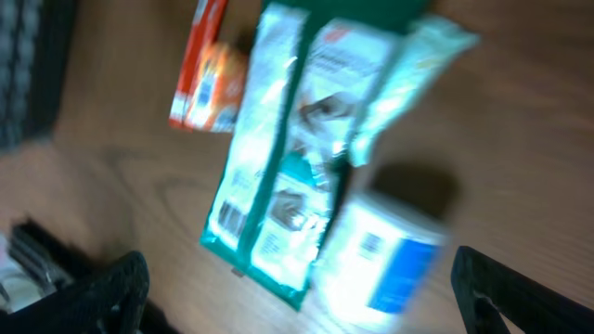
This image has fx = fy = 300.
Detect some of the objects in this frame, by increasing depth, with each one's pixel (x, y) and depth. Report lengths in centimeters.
white and blue can: [379, 249], 20.3 cm
green and white packet: [434, 42], 22.2 cm
black keyboard: [35, 35], 36.5 cm

